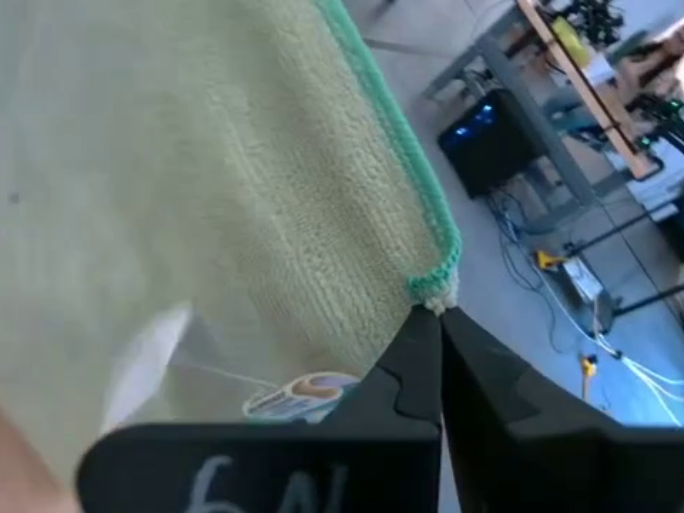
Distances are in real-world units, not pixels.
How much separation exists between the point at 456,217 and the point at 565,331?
3.334 ft

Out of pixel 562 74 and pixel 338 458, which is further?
pixel 562 74

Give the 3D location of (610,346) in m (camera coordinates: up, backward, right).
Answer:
(-0.607, -2.931, 1.801)

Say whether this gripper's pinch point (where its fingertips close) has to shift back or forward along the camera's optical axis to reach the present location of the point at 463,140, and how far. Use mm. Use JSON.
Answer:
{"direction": "forward", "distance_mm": 2545}

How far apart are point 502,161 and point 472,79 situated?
0.731 meters

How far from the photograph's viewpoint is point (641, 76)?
2762 millimetres

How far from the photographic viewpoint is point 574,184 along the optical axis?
2.552 metres

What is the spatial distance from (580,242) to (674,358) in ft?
5.423

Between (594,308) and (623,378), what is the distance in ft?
1.647

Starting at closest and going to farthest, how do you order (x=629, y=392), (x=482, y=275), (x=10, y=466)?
(x=10, y=466) < (x=482, y=275) < (x=629, y=392)

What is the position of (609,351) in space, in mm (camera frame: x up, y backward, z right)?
(-634, -2925, 1788)

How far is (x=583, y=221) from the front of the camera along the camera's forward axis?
304.7 centimetres

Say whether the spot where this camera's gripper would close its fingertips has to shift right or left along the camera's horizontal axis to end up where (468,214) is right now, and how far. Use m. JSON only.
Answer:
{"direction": "right", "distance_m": 0.707}

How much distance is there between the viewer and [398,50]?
2.858 m

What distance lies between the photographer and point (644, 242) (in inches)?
139.47

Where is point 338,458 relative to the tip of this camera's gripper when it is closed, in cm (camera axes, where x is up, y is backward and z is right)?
(0.4, 7.3, -2.1)

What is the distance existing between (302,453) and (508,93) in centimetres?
285.2

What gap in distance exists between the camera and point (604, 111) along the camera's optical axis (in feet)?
7.550

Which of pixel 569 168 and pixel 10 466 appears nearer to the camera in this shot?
pixel 10 466

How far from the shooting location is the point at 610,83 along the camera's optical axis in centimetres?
256.7

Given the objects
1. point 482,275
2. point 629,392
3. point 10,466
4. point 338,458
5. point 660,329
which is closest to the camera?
point 338,458

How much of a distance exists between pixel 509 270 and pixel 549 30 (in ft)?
4.315

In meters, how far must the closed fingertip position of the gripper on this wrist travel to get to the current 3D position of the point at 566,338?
2.936

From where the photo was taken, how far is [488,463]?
0.061 metres

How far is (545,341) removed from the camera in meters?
2.507

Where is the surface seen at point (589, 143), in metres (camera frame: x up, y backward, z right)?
(0.654, -2.536, 1.425)
